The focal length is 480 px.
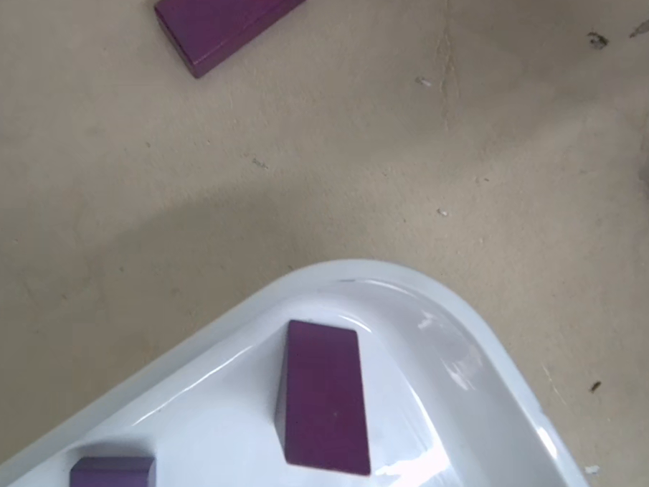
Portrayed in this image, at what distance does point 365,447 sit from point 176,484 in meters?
0.08

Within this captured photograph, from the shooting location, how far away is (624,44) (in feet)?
0.77

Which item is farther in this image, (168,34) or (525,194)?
(525,194)

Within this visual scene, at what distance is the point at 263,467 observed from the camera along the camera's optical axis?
0.19m

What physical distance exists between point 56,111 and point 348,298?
142 mm

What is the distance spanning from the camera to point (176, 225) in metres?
0.20

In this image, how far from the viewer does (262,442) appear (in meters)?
0.20

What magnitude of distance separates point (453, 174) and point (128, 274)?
0.14 meters

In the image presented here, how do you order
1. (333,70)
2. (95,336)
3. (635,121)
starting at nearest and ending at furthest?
1. (95,336)
2. (333,70)
3. (635,121)

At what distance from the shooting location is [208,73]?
7.95 inches

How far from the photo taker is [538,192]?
0.22 metres

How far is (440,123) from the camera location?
218 mm

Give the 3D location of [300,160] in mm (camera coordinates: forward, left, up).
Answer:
(206, 12, 33)

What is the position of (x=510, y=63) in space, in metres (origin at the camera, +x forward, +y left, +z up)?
(0.224, -0.078, 0.072)

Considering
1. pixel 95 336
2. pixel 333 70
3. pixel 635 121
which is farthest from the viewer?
pixel 635 121

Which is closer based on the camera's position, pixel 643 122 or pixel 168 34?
pixel 168 34

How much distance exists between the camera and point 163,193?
0.643 feet

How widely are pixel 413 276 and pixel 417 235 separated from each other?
0.07 m

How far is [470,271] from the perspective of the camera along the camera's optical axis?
216 millimetres

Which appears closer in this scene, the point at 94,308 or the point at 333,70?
the point at 94,308

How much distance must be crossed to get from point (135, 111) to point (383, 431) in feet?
0.53

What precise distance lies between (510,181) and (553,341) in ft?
0.22

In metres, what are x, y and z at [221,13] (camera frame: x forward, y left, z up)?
(0.190, 0.042, 0.085)
